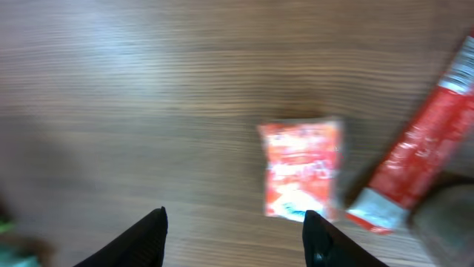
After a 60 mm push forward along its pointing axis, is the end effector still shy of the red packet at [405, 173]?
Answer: yes
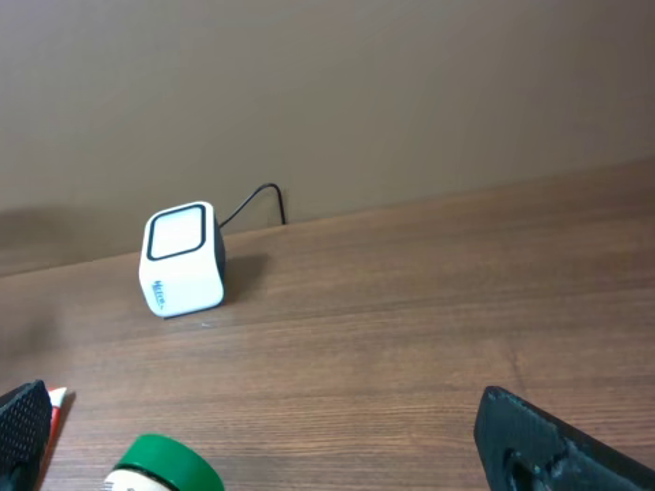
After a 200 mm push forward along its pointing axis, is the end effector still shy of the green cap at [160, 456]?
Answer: no
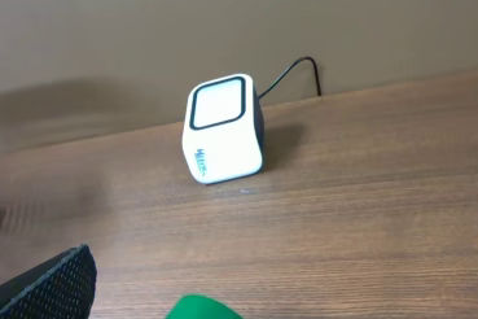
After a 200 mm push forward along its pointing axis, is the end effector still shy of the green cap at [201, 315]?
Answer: no
